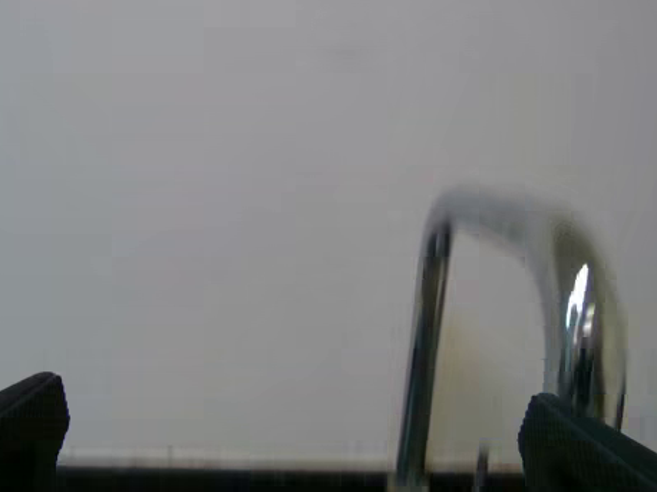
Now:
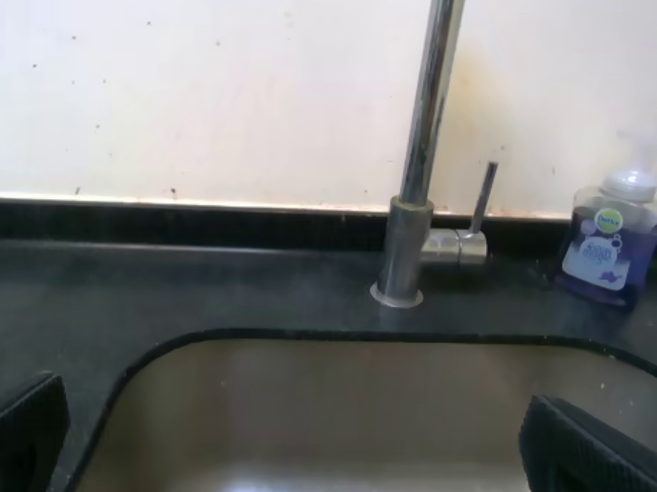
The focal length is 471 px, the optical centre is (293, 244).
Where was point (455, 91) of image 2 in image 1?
[440, 348]
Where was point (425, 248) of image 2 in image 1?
out of view
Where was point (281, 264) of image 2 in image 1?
out of view
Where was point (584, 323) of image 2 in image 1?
out of view
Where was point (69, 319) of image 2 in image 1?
out of view
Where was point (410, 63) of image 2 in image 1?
[396, 329]
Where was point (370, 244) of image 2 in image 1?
out of view
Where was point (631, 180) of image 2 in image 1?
hidden
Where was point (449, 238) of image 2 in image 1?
out of view
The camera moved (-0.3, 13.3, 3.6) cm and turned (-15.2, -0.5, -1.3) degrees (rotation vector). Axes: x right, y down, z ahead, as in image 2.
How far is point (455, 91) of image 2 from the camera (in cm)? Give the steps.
In image 1: (440, 348)
Lens distortion: small
Without the rotation = (440, 348) rotated by (15.2, 0.5, 1.3) degrees = (440, 225)
Disparity in y = 225 - 91 = 134 px
Pixels from centre = 225 - 244 = -19 px
Depth = (focal length * move down - pixels from centre * move ahead) / disparity = (471 * 13.3 - (-19) * 3.6) / 134 = (6264.3 - (-68.4)) / 134 = 6332.7 / 134 = 47.3 cm
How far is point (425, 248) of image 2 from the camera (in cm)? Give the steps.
In image 1: out of view, so can't triangulate
Depth by eye ≈ 41.4 cm
